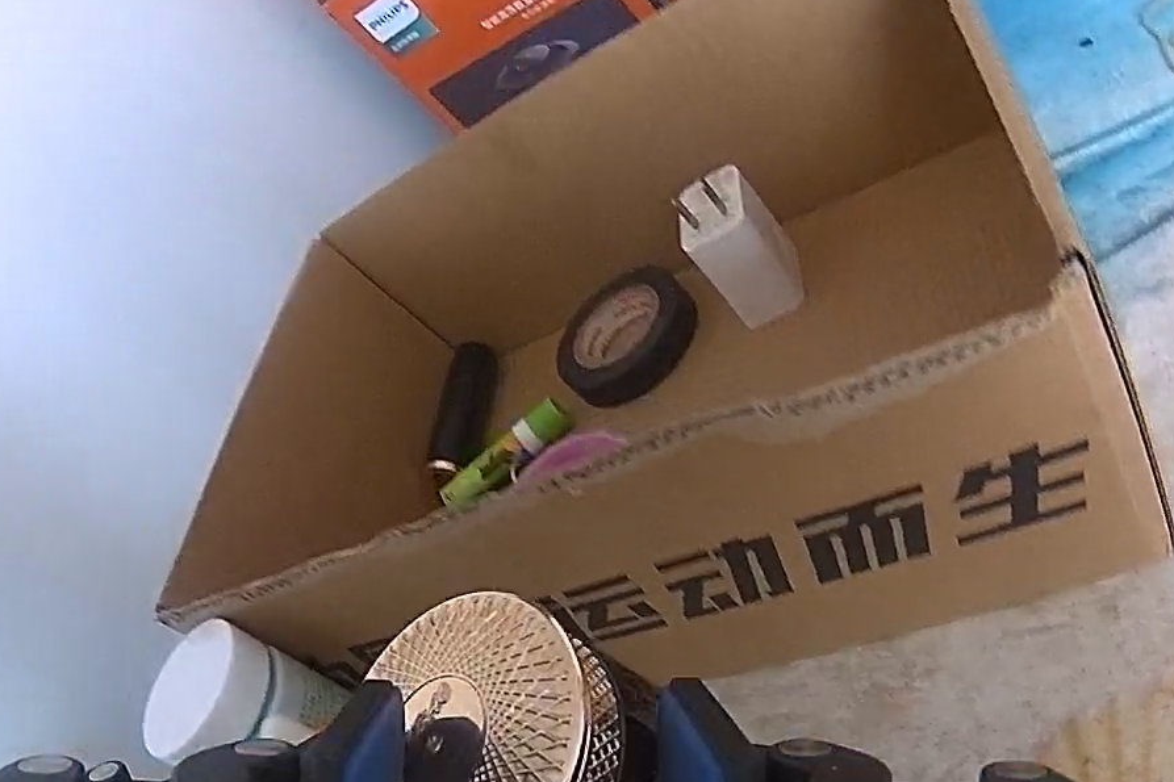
Along the camera's viewing axis, the black tube is 46cm out.
The range from the camera to the white charger is 35cm.
The black tape roll is approximately 6cm in width.
The distance separating the black tube at pixel (464, 409) and the box at pixel (773, 567) is roughly 25cm.
Comparing how far the black tape roll and the white bottle are from the camera, the farther is the black tape roll.
